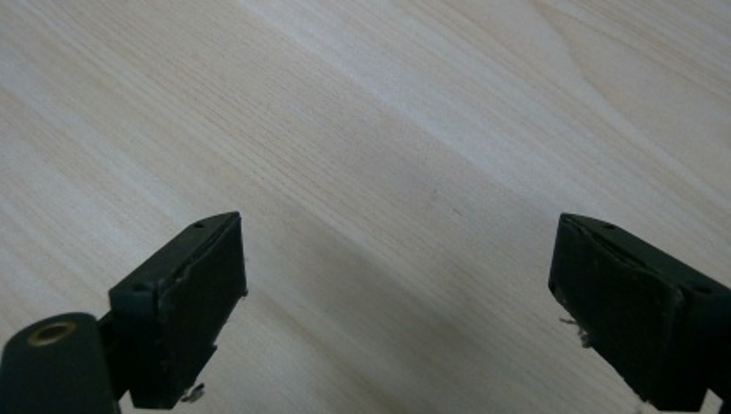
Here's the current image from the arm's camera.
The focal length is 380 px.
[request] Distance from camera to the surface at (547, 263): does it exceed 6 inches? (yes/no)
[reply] no
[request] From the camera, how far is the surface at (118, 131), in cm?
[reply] 13.8 centimetres
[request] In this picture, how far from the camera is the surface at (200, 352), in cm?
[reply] 7.3 centimetres
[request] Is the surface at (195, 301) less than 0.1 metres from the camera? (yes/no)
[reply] yes
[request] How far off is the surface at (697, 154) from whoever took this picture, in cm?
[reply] 13.3 centimetres
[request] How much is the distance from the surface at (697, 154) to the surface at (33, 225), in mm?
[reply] 238 millimetres
